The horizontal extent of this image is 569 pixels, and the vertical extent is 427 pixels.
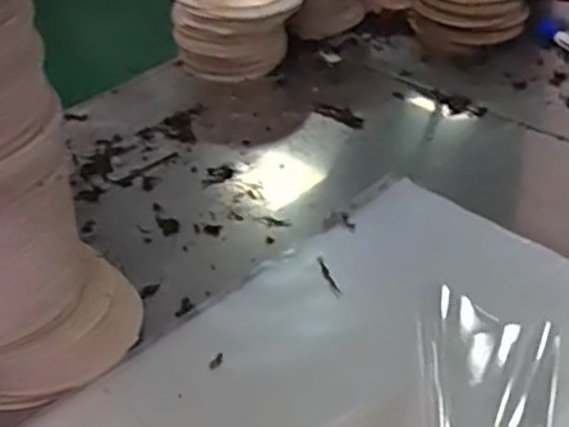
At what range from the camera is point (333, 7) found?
3.533 ft

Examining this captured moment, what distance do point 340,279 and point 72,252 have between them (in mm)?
239

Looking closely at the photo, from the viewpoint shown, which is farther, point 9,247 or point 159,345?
point 159,345

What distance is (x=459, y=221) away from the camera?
28.90 inches

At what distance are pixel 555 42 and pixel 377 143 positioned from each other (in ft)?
1.137

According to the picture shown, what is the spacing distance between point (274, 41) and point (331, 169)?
0.774 feet

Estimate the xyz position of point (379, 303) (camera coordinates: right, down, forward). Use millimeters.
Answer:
(82, 78, 665)

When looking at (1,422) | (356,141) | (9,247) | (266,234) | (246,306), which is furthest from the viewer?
(356,141)

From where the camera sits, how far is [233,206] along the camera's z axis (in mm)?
813

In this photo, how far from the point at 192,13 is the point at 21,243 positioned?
528 mm

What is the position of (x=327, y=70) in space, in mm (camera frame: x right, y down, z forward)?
(57, -182, 1028)

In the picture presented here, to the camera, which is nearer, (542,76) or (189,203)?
(189,203)

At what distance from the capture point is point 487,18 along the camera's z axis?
3.435ft

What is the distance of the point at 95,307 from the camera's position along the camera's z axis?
2.008 feet

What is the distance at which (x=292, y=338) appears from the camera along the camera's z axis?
25.33 inches

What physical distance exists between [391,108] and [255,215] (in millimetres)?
256

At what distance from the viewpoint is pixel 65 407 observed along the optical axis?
1.977 ft

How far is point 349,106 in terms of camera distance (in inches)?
37.66

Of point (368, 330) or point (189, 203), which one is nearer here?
point (368, 330)

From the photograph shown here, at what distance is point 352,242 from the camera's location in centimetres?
73.9

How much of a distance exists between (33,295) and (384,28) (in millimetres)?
713

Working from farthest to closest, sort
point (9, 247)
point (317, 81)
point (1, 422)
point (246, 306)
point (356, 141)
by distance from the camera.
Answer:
point (317, 81), point (356, 141), point (246, 306), point (1, 422), point (9, 247)

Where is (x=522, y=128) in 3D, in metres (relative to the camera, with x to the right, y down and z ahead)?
(0.276, -0.098, 0.906)
